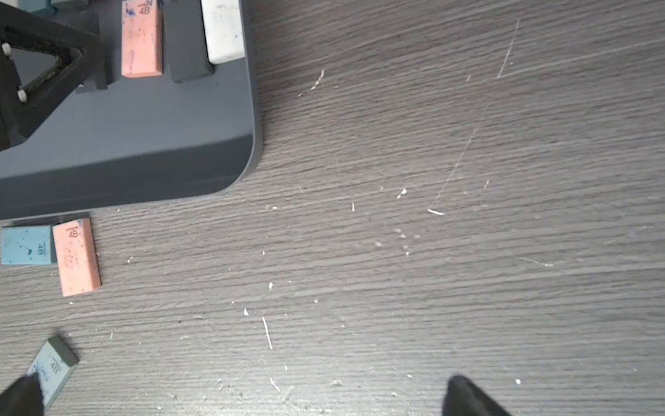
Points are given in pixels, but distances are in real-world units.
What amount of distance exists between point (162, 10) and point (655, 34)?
0.252 metres

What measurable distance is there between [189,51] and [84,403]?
225 millimetres

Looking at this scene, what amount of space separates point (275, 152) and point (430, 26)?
0.339 ft

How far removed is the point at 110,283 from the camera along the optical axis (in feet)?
0.833

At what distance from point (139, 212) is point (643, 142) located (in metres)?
0.265

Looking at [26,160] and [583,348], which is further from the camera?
[26,160]

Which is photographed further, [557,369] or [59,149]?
[59,149]

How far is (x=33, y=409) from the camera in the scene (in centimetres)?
8.5

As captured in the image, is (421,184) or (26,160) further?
(26,160)

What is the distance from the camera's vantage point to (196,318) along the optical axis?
247mm

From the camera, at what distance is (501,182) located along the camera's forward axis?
0.728 ft

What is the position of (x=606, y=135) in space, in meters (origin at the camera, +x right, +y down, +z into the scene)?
(0.122, -0.033, 0.215)

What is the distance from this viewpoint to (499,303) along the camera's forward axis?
0.225 m

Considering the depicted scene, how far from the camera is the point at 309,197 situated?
0.768 feet

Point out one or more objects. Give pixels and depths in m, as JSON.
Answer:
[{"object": "tray", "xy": [96, 159], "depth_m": 0.249}]

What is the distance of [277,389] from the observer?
0.795ft

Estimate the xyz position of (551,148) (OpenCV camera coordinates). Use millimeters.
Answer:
(101, -28, 218)

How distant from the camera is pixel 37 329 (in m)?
0.264
